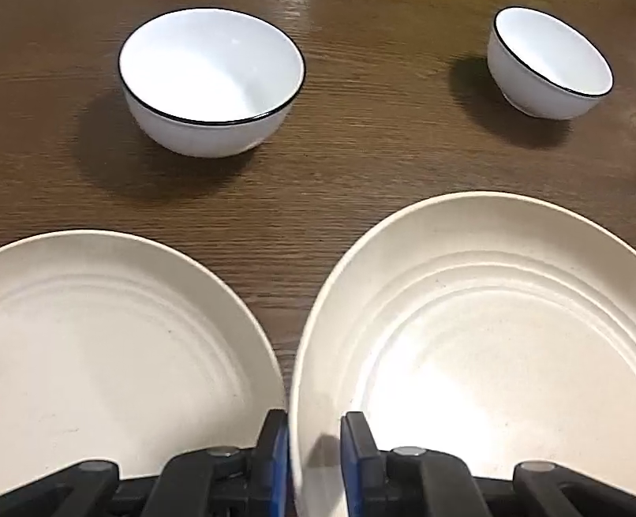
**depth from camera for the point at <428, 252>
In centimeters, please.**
It's 20.4 centimeters away.

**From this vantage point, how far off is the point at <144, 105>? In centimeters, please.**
Maybe 31.2 centimeters.

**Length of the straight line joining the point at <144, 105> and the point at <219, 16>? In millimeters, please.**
The distance is about 105 millimeters.

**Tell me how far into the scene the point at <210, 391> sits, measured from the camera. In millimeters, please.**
Close to 277 millimeters.

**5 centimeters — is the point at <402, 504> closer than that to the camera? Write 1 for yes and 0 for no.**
0

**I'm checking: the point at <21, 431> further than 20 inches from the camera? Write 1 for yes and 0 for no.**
0

